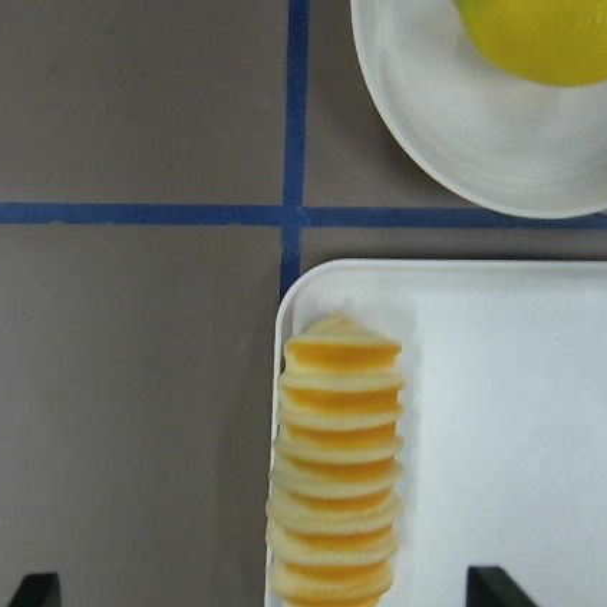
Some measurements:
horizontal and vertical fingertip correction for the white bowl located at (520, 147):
Right: 14.0 cm, then up: 13.5 cm.
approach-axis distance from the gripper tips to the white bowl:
18.3 cm.
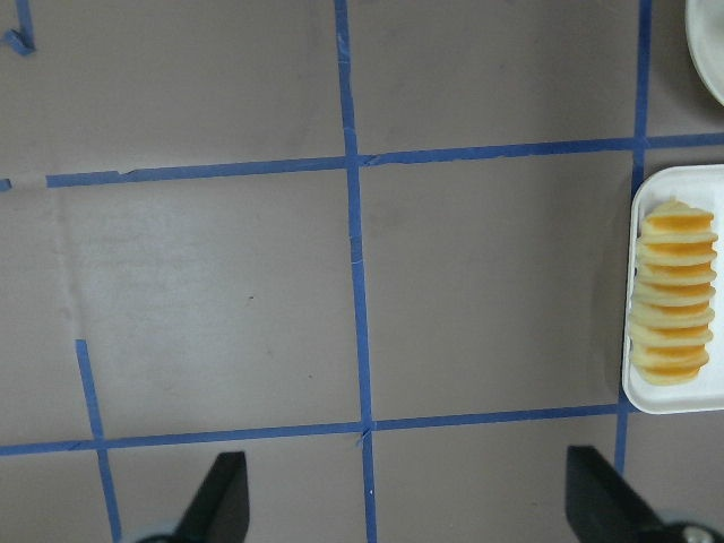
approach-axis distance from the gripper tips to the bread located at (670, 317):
26.2 cm.
